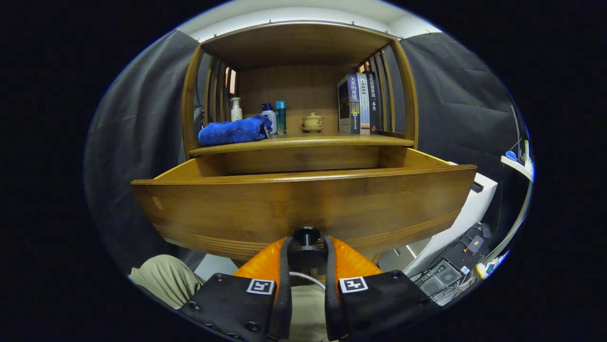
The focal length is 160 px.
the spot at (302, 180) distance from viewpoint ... 132 millimetres
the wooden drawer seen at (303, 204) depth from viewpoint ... 139 millimetres
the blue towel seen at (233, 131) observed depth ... 314 millimetres
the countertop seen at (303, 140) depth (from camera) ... 301 millimetres
